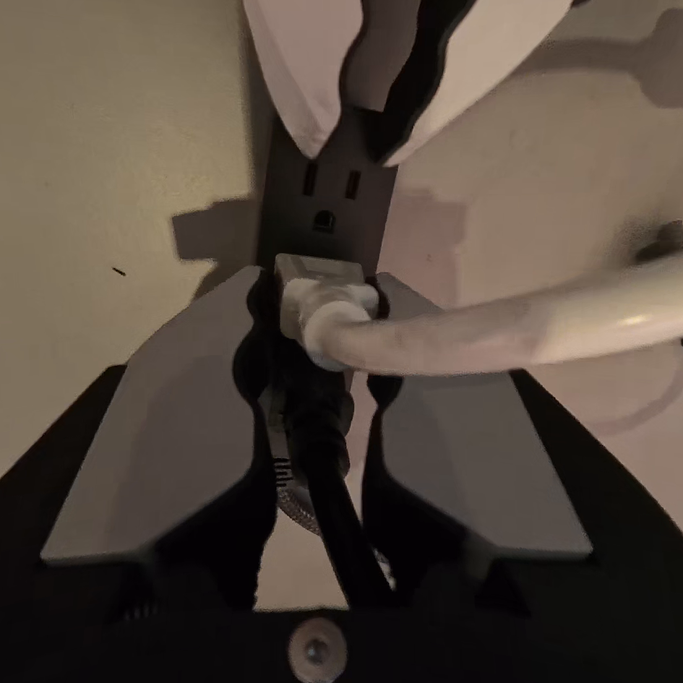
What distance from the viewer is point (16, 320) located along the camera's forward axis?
0.554ft

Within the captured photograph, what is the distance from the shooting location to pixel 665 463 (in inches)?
9.93

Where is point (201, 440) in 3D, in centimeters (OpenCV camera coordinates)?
(-2.2, 1.5, 8.0)

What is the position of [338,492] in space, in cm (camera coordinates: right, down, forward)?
(-0.1, 3.0, 10.4)

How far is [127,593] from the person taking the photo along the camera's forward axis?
62 mm

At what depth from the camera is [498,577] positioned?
66 millimetres

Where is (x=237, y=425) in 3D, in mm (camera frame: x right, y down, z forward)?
(-17, 13, 82)

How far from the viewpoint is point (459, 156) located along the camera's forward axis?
6.69 inches

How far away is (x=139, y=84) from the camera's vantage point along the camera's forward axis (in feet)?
0.471

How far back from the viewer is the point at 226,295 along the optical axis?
115 mm

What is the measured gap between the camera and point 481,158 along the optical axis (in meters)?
0.171

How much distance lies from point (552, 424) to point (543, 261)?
0.411 ft

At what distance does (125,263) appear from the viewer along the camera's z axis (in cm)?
16.6
